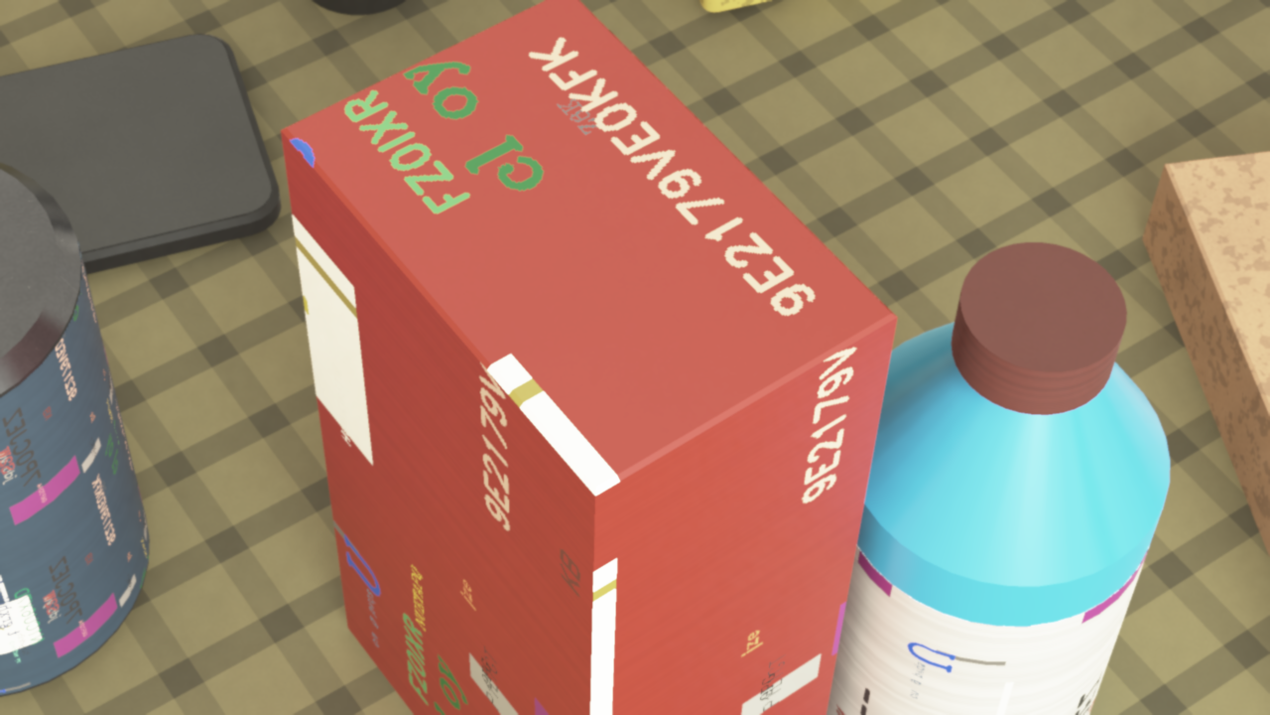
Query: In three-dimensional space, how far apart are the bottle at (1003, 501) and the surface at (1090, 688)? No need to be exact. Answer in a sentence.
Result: The Euclidean distance from the bottle at (1003, 501) to the surface at (1090, 688) measures 0.08 m.
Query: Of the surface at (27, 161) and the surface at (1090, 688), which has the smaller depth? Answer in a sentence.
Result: Between the surface at (27, 161) and the surface at (1090, 688), the lens is nearest to the surface at (1090, 688).
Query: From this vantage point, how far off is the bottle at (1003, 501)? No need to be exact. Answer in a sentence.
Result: The bottle at (1003, 501) sits 0.44 m from the camera.
